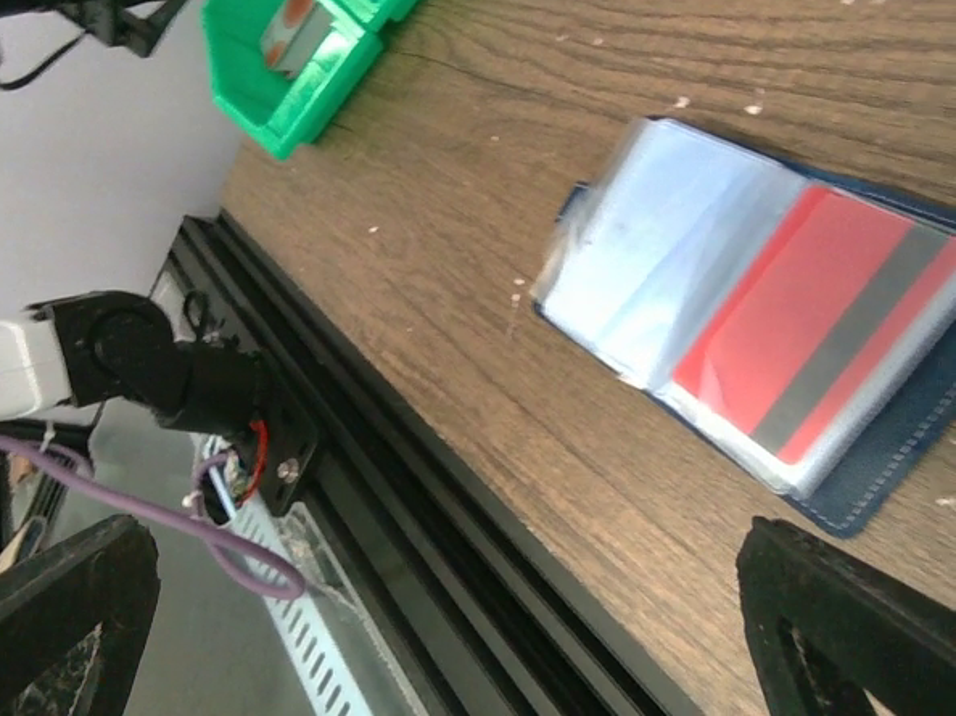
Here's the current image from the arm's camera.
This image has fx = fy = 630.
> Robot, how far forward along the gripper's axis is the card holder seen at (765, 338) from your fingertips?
12.5 centimetres
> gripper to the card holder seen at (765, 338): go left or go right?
right
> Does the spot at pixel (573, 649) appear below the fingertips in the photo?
yes
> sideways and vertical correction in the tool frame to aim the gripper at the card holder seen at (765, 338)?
11.1 centimetres to the right; 2.3 centimetres down
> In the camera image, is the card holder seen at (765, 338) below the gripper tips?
no
